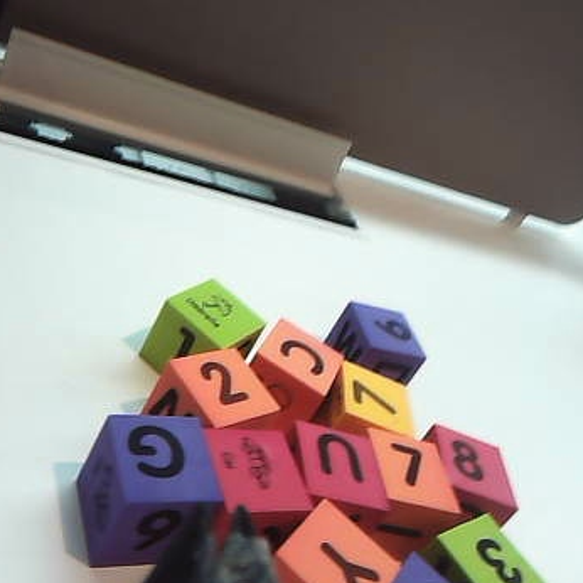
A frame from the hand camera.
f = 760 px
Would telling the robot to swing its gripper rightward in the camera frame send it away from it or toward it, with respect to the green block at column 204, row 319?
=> away from it
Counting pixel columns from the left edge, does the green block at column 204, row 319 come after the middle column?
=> no
